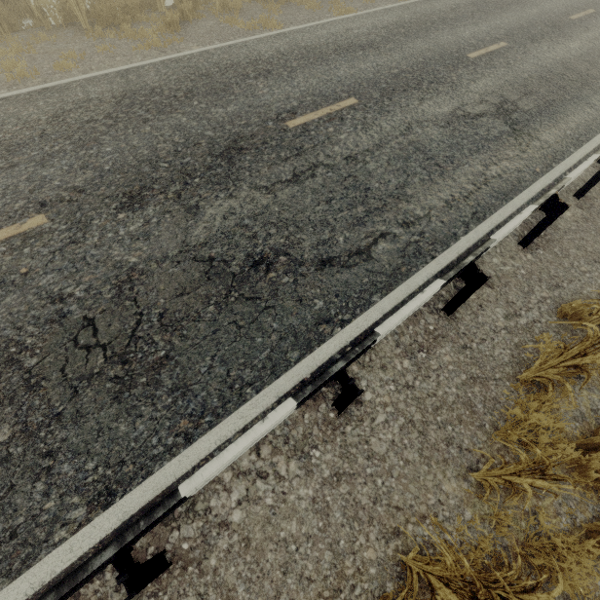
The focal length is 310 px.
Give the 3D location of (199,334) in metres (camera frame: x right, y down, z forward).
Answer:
(-1.14, 0.39, 3.51)

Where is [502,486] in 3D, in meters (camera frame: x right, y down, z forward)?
(2.06, 1.90, 3.22)

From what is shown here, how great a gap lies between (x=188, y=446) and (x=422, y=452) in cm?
239

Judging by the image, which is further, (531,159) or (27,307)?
(531,159)

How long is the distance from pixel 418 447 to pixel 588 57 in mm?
11846

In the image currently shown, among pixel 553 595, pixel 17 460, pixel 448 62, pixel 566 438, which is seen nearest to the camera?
pixel 553 595

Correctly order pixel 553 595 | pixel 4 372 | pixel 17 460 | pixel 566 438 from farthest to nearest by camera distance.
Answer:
1. pixel 566 438
2. pixel 4 372
3. pixel 17 460
4. pixel 553 595

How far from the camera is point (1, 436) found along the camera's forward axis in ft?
9.27

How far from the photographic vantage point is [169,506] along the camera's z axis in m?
2.09

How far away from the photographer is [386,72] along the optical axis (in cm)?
705

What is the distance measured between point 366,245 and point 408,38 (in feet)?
24.5

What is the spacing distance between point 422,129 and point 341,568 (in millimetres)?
6815

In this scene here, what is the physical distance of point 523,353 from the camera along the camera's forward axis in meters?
4.03

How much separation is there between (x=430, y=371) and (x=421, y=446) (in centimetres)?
87

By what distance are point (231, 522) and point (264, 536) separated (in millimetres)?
323

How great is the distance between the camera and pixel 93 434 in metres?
2.92

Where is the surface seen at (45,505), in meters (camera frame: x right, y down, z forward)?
(-2.17, 1.74, 2.64)

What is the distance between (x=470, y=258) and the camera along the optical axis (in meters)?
3.49

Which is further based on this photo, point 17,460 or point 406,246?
point 406,246

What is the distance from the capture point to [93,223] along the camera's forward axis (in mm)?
4093

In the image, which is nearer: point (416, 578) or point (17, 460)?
point (416, 578)

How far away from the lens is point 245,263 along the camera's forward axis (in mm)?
4046

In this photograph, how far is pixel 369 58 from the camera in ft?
24.1
